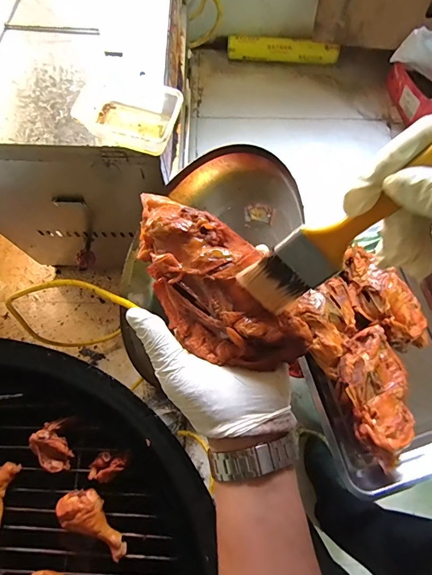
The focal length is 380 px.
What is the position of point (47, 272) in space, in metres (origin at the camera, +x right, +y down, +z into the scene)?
(-0.609, -0.053, 1.367)

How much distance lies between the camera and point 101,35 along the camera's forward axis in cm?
74.6

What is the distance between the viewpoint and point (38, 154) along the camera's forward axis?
709 mm

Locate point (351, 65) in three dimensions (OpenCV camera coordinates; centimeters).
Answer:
(57.0, -93.4, 159.5)

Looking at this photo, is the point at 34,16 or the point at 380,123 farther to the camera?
the point at 380,123

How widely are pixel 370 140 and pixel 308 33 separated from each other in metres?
0.471

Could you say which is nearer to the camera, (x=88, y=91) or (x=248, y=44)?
(x=88, y=91)

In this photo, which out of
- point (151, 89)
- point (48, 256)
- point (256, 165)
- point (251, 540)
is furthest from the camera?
point (48, 256)

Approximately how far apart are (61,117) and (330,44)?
4.184 feet

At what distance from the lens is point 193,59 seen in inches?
62.52

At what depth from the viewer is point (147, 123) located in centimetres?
68.7

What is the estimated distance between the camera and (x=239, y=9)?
1478 mm

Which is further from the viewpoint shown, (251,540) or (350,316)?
(350,316)

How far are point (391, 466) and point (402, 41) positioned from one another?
1.511 m

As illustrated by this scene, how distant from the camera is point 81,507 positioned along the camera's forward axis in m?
0.512

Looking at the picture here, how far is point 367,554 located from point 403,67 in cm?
159.5

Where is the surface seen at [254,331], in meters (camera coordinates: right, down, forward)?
(0.030, 0.034, 0.294)

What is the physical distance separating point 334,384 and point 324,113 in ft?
4.336

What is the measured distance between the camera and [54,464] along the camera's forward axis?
53.4cm

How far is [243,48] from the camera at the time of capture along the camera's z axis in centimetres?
157.1

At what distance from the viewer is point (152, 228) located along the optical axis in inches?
12.87

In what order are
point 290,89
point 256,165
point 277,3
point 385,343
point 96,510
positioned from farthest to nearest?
point 290,89 > point 277,3 > point 256,165 > point 385,343 > point 96,510

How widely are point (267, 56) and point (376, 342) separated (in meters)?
1.456
